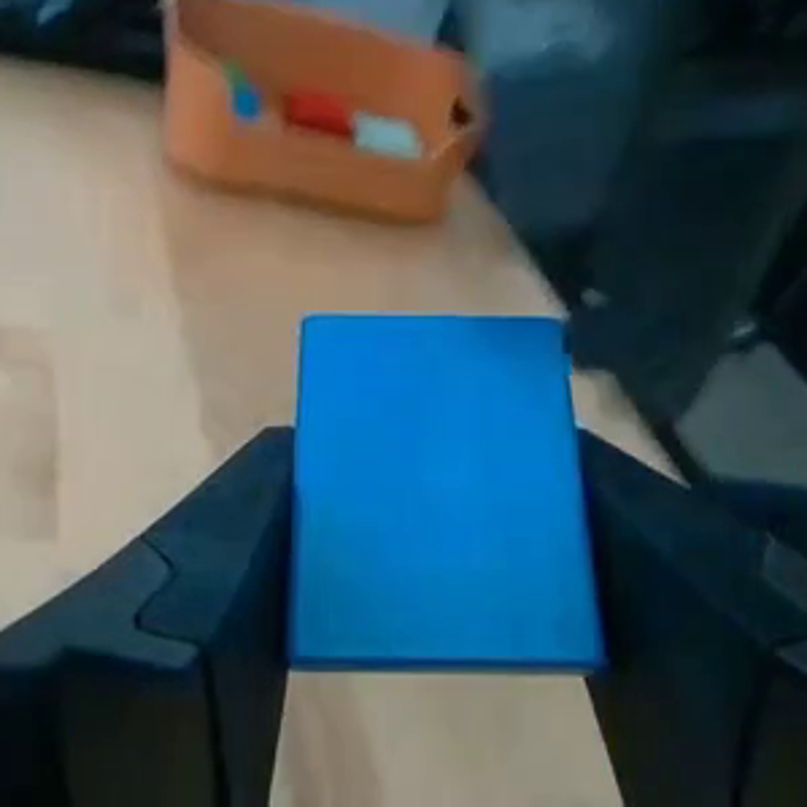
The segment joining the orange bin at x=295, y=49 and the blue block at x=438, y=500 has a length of 16.3 in.
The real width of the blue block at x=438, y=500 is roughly 1.2 in.
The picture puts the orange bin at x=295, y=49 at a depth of 18.3 in.
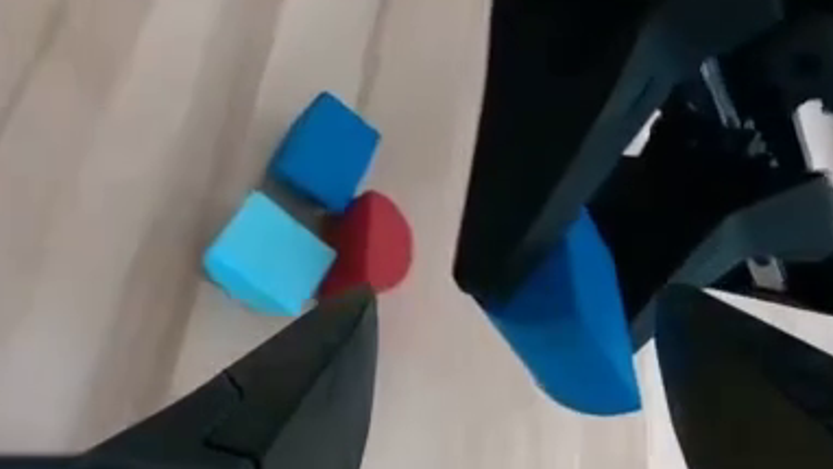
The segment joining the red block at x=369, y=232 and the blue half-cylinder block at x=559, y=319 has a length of 5.5 in.
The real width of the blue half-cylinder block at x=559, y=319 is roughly 0.9 in.
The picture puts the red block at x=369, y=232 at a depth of 10.0 in.
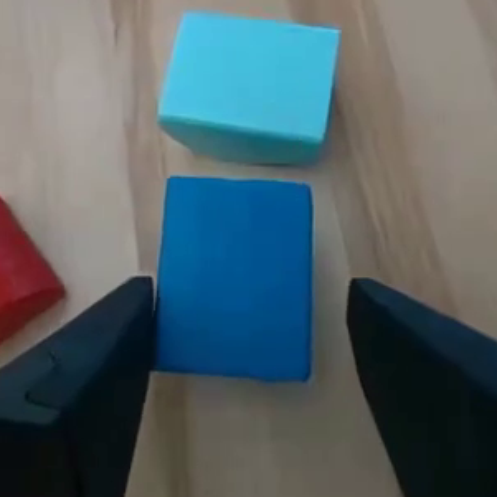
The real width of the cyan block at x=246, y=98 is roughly 1.4 in.
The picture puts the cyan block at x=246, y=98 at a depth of 4.5 in.
